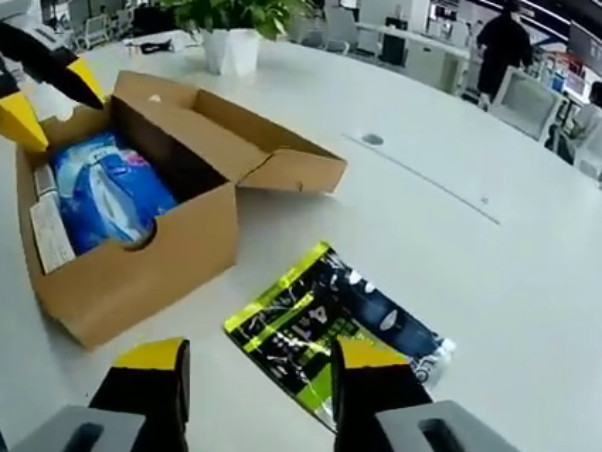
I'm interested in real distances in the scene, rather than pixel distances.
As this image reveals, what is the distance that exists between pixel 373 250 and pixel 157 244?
207mm

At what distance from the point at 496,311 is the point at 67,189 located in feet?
1.62

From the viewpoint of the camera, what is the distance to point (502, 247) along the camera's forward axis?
1.075ft

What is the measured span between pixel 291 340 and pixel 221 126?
33.0 cm

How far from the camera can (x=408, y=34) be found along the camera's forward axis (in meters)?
2.80

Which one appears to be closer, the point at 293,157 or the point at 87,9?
the point at 293,157

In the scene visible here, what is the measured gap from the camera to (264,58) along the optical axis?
2.775ft

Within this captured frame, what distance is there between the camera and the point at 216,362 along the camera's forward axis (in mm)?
198

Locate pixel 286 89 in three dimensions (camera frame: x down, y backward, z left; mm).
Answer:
(-307, -626, 26)

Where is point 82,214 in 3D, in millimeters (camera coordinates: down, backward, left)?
(-7, -188, 169)

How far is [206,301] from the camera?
0.771 feet

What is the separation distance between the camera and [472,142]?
0.56 meters

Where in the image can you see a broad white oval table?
[541,245]

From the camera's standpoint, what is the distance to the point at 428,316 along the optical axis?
249 millimetres

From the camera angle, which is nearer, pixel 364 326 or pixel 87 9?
pixel 364 326

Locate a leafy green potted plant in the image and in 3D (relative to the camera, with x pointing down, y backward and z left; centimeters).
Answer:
[230, 3], at (-50.5, -52.6, 14.3)

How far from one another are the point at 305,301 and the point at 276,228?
0.09 metres

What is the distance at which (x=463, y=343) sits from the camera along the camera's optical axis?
0.753 ft

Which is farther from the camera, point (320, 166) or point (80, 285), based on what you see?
point (320, 166)
